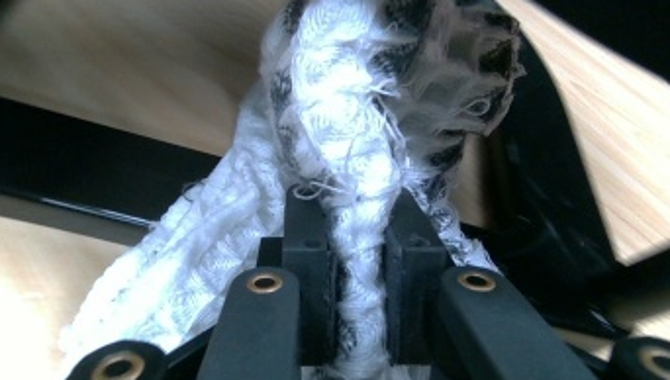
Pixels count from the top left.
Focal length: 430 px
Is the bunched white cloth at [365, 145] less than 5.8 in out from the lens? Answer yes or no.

yes

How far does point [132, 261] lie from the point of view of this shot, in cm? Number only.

8.5

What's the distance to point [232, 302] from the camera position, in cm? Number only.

6.3

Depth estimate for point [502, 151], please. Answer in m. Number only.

0.170

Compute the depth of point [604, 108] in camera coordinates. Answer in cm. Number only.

23.1

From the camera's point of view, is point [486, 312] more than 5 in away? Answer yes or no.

no

